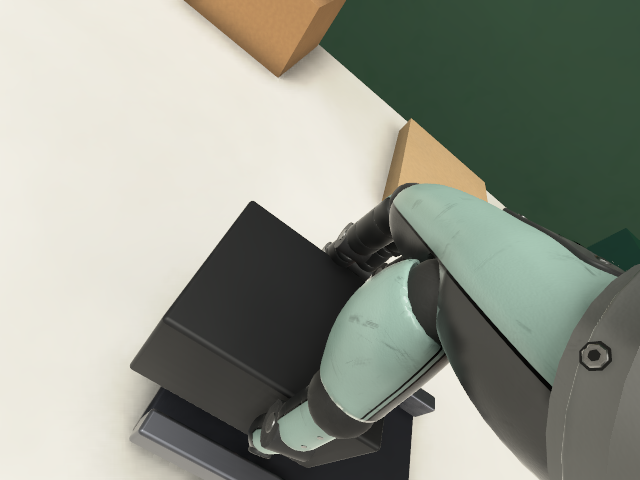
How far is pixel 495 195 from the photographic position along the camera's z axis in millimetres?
1130

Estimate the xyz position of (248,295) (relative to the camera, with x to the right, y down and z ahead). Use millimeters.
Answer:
(-29, 23, 148)

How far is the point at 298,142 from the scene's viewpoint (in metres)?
0.425

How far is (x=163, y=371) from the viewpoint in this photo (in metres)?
0.150

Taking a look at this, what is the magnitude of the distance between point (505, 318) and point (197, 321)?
4.04 inches

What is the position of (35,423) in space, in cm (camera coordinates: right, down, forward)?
(-13.1, 8.5, 16.6)

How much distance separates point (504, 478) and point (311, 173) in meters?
0.345

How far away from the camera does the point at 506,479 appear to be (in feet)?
1.040

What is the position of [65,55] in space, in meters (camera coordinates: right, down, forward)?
(-0.210, -0.152, 0.296)

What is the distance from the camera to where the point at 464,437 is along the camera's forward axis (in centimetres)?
31.6

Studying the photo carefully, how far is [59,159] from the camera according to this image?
243 millimetres

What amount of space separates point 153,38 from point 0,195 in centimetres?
24.8

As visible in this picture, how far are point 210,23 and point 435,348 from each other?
511 mm

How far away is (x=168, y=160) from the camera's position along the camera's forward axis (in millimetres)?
297

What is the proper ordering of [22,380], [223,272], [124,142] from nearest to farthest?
1. [223,272]
2. [22,380]
3. [124,142]

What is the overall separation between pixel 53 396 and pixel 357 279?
16.0 centimetres

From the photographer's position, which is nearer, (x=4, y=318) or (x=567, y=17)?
(x=4, y=318)

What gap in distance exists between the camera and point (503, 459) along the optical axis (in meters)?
0.329

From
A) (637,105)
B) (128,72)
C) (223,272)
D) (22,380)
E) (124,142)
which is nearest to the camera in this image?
(223,272)

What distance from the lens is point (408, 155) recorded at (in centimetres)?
51.6

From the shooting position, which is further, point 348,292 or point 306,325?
point 348,292

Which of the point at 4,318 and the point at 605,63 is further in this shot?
the point at 605,63

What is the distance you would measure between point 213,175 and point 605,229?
1252 millimetres
